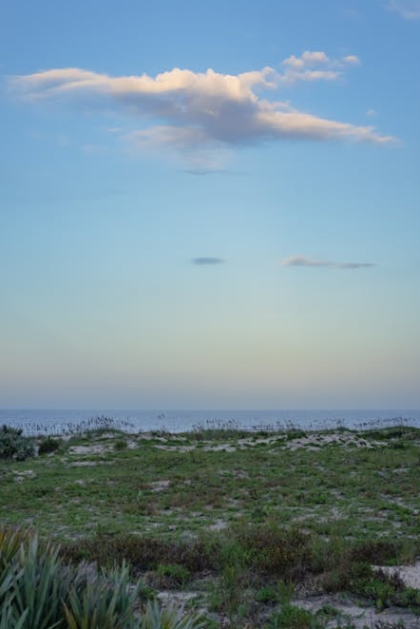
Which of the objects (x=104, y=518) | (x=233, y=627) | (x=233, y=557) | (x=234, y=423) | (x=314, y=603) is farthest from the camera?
(x=234, y=423)

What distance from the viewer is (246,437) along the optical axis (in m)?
33.3

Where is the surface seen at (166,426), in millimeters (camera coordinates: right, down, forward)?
(-4885, 12675, 71741)

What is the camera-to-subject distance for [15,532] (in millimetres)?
4324

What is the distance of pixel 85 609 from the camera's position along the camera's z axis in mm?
3541

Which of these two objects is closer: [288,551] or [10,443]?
[288,551]

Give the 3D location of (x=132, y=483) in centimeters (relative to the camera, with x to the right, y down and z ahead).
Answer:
(-232, 508, 1903)

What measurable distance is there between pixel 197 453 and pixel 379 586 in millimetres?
18426

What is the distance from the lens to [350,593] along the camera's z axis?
8094 mm

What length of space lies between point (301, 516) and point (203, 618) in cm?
754

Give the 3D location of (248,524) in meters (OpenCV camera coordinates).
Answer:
(0.78, 4.28, 12.95)

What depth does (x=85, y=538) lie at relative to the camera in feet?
36.0

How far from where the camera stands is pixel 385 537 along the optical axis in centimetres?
1163

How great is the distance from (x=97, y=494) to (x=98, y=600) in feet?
46.2

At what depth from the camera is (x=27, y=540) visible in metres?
4.43

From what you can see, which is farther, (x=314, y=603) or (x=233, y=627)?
(x=314, y=603)

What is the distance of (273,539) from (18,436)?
20492 millimetres

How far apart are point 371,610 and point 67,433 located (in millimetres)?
31300

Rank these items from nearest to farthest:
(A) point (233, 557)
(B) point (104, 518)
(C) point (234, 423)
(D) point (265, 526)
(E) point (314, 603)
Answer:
(E) point (314, 603) → (A) point (233, 557) → (D) point (265, 526) → (B) point (104, 518) → (C) point (234, 423)

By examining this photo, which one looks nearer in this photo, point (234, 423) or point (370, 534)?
point (370, 534)

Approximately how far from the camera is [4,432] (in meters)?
27.5

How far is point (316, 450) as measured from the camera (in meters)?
27.5

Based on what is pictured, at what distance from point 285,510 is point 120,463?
35.3ft
